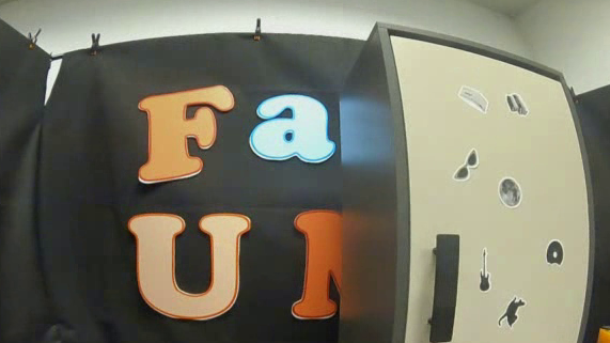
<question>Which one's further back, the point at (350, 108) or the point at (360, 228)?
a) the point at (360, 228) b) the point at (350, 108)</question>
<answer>b) the point at (350, 108)</answer>
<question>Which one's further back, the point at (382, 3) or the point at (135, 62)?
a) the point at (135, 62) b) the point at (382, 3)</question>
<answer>b) the point at (382, 3)</answer>
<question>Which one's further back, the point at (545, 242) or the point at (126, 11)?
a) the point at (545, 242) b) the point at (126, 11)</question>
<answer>b) the point at (126, 11)</answer>
